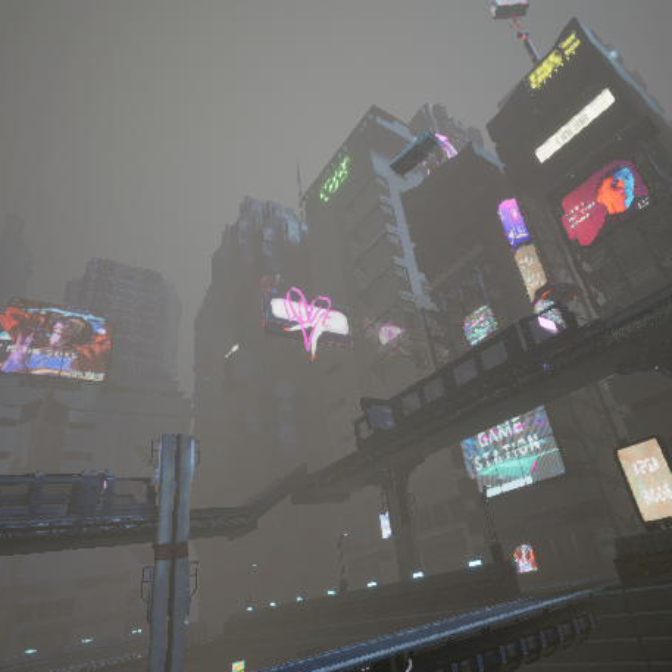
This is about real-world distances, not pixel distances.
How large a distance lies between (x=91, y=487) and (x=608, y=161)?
46.7 metres

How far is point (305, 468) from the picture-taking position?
45252 millimetres

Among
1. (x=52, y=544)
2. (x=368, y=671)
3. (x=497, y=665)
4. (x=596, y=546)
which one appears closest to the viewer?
(x=368, y=671)

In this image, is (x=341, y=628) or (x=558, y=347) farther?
(x=341, y=628)

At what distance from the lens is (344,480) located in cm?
4445

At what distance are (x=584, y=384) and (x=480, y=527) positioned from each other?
1857cm

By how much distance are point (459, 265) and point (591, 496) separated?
87.1 ft

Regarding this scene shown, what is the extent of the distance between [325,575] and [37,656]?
1378 inches

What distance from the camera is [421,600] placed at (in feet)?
106

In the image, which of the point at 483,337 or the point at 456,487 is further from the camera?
the point at 456,487

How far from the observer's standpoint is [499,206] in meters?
44.6

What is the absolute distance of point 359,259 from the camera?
74.5 metres

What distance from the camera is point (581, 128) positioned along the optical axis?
3837 cm

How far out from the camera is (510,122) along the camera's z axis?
45744mm

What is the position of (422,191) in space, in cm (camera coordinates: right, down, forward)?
(1082, -1763, 5607)

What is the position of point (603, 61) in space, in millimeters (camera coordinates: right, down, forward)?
(23274, -23893, 37859)

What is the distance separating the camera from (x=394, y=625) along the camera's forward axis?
3317 cm

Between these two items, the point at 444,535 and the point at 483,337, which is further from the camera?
the point at 444,535

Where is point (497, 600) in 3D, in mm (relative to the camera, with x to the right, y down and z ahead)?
(9651, 15550, 27058)

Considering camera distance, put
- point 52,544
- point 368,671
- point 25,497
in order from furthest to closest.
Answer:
point 25,497 > point 52,544 > point 368,671

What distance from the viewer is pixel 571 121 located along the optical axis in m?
38.9

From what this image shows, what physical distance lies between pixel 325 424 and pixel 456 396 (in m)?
50.4

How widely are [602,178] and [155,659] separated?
4620cm
